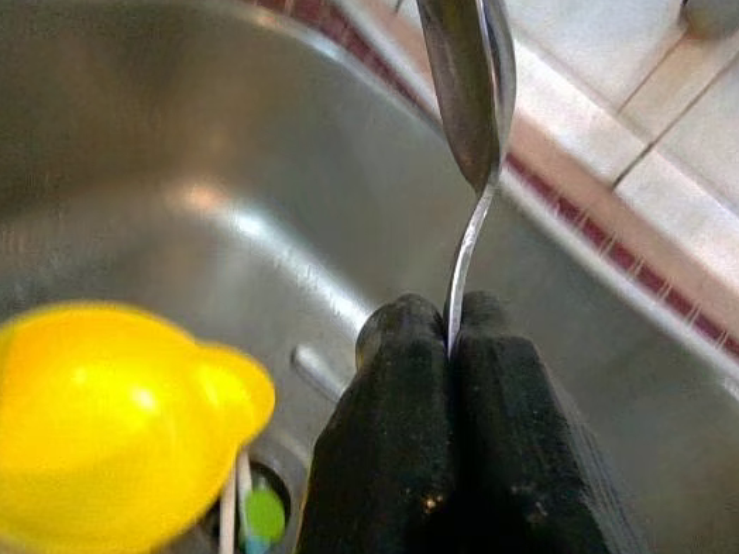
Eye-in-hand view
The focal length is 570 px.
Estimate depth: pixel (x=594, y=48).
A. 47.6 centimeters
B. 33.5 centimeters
B.
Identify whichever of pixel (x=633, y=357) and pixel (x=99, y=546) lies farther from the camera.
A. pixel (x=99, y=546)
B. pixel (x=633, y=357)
B.
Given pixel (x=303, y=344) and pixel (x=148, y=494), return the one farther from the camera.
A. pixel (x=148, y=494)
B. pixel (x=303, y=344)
B.
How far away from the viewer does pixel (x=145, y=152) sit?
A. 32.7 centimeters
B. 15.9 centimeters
A.
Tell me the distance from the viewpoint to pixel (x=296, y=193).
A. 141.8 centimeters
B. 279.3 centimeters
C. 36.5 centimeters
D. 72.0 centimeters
C.
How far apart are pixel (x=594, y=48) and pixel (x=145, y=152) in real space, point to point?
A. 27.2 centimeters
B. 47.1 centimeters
A.
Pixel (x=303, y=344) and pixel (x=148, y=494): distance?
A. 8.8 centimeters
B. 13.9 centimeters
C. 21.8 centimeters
B.
